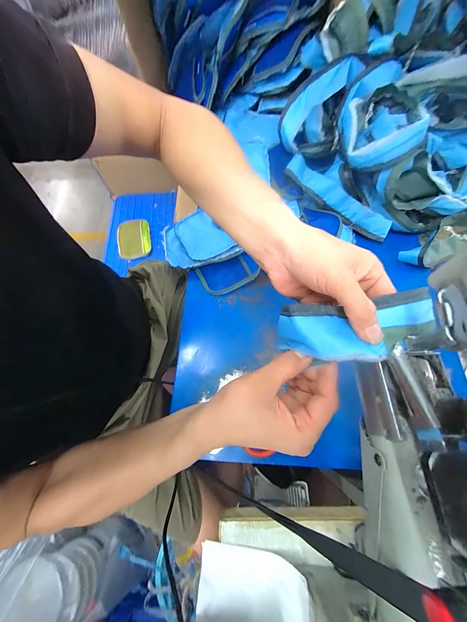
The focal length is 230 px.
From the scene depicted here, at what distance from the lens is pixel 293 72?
54.3cm

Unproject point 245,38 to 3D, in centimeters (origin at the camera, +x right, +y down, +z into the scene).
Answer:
(3.0, -65.8, 55.4)

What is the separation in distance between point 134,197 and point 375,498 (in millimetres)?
1239

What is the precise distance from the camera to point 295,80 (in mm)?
546

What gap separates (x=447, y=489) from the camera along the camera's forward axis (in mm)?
111

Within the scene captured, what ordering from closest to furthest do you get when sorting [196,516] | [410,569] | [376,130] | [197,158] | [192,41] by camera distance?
[410,569], [197,158], [196,516], [376,130], [192,41]

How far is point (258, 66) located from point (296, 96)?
0.822ft

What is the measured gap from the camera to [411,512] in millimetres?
172

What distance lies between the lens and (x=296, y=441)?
0.627ft

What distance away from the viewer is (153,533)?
875 millimetres

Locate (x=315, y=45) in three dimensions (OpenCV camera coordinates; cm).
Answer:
(17.4, -56.5, 48.9)

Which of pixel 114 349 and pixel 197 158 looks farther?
pixel 114 349

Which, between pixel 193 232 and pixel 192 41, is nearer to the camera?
pixel 193 232

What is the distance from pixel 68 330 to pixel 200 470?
40.9 centimetres

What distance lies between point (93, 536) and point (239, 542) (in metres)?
0.822

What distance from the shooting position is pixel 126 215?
3.395ft

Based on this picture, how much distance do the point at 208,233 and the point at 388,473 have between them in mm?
505

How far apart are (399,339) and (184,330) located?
1.395ft

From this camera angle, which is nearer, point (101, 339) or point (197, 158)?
point (197, 158)

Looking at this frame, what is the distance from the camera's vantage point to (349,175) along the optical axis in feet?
1.677

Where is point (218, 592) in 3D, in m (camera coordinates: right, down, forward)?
(-0.018, 0.339, 0.277)

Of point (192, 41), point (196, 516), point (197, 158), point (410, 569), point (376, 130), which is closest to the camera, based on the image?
point (410, 569)

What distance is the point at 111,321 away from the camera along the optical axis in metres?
0.479
